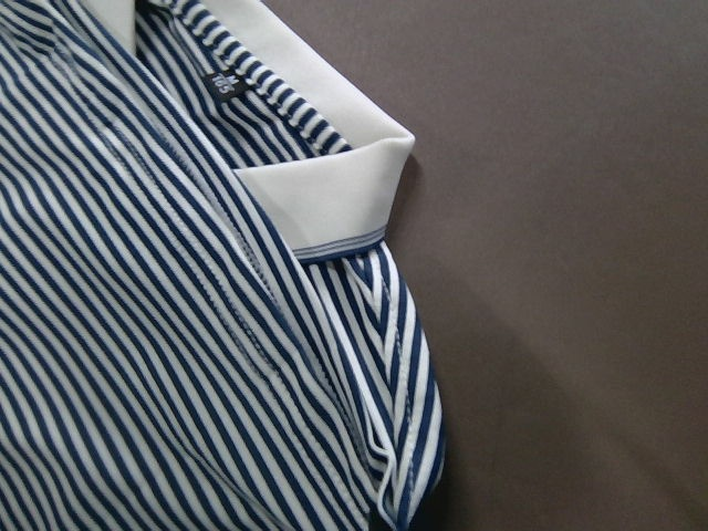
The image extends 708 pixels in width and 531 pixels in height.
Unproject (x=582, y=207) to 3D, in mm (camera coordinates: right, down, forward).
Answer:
(85, -21, 192)

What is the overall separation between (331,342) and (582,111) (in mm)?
132

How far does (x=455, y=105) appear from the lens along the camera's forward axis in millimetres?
205

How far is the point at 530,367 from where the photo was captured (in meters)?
0.184

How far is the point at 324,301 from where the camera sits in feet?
0.638

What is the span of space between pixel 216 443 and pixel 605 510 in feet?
0.452

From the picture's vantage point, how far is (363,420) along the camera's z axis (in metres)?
0.178

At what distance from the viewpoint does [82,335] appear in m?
0.208

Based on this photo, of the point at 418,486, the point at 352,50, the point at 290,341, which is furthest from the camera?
the point at 352,50

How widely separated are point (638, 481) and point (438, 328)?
8.4cm

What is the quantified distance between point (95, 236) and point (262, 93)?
0.089 metres

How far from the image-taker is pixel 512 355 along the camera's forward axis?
18.5 centimetres

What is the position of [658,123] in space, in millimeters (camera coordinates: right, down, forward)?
(115, -53, 194)

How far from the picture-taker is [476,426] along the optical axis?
18.3 cm

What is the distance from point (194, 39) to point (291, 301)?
126mm

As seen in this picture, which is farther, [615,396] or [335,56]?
[335,56]

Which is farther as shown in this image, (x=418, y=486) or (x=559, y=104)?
(x=559, y=104)

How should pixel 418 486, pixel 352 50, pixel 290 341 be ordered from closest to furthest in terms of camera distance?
pixel 418 486, pixel 290 341, pixel 352 50

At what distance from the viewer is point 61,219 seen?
20.9cm

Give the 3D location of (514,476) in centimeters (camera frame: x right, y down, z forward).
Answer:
(5.6, 7.4, 17.8)

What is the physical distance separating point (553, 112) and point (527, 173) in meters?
0.027

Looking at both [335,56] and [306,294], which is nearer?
[306,294]

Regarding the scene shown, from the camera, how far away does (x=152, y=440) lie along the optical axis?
19.5 centimetres
